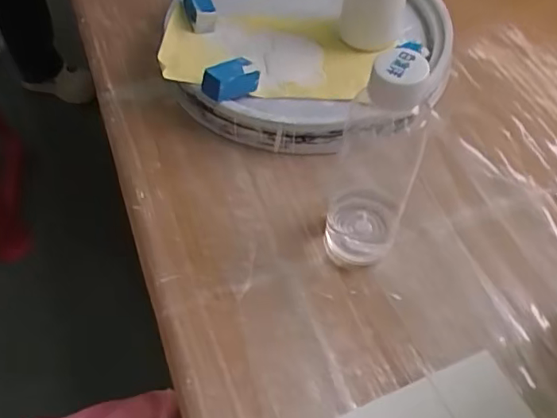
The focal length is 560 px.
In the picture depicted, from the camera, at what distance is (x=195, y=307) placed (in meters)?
0.440

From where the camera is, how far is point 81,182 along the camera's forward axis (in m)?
1.744

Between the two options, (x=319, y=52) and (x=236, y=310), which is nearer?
(x=236, y=310)

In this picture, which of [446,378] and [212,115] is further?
[212,115]

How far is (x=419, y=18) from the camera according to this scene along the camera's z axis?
0.615 metres

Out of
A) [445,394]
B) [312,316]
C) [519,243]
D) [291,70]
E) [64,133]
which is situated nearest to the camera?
[445,394]

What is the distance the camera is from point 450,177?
1.665ft

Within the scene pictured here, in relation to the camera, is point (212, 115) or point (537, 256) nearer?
point (537, 256)

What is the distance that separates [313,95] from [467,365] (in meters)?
0.278

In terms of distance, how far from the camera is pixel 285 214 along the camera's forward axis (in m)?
0.491

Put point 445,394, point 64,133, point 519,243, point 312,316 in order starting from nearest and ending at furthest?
point 445,394
point 312,316
point 519,243
point 64,133

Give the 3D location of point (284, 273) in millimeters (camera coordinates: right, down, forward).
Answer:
(5, 53, 459)

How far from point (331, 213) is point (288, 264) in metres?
0.055

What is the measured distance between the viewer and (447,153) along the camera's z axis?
526mm

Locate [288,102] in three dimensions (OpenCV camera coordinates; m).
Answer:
(0.009, -0.103, 0.539)

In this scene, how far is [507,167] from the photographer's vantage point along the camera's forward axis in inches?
20.51

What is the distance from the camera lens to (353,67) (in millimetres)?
549

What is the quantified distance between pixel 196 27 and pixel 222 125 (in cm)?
13.0

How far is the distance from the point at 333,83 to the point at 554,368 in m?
0.303

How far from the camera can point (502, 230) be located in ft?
1.614

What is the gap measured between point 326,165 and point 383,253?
10.1cm

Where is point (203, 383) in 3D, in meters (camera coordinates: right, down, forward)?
(-0.055, 0.129, 0.408)

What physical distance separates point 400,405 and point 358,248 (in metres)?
0.126
